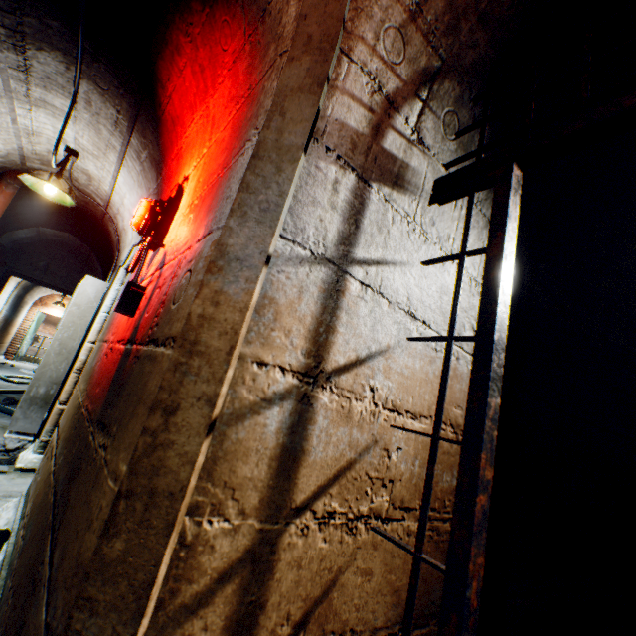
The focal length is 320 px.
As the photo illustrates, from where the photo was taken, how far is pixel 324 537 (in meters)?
0.85

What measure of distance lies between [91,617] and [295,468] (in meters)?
0.46

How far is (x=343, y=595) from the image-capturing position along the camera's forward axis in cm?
88

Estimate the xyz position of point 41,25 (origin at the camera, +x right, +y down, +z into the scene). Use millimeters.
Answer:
(-1788, -1891, 2055)

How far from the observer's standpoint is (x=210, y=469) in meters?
0.69

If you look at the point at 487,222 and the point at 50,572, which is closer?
the point at 50,572

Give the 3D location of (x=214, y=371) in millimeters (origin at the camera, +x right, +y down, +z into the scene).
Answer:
(-232, 119, 709)

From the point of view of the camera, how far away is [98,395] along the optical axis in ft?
4.49

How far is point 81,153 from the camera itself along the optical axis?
3.33m

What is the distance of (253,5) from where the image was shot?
129 cm

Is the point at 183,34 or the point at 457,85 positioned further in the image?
the point at 183,34

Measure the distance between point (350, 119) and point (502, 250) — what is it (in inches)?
24.4

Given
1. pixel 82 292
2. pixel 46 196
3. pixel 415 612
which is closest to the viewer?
pixel 415 612

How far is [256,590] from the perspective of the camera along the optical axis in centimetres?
72

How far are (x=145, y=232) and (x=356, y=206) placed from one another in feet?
4.00

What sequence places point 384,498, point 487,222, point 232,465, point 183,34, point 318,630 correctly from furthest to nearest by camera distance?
point 183,34 > point 487,222 > point 384,498 > point 318,630 > point 232,465

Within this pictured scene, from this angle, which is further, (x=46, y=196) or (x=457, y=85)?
(x=46, y=196)

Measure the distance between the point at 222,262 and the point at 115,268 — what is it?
178 inches

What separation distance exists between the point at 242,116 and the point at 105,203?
3.73m

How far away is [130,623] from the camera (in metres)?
0.58

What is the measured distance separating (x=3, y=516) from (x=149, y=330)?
211 centimetres

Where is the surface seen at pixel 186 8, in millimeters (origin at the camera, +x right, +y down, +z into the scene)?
(-664, -1560, 1603)

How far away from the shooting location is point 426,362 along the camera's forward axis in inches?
47.0
